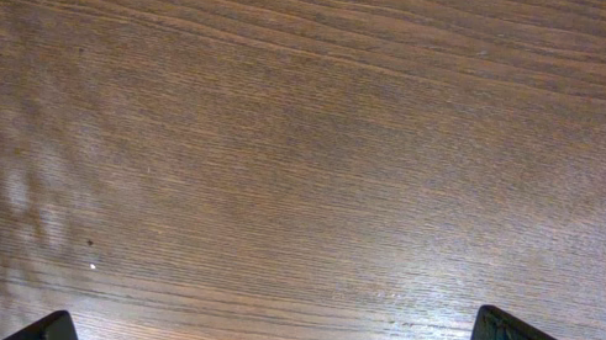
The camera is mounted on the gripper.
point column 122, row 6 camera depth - 18.1 cm
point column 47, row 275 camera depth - 22.9 cm
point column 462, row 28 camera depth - 18.4 cm
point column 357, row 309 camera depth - 23.5 cm
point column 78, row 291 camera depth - 23.2 cm
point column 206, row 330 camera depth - 24.1 cm
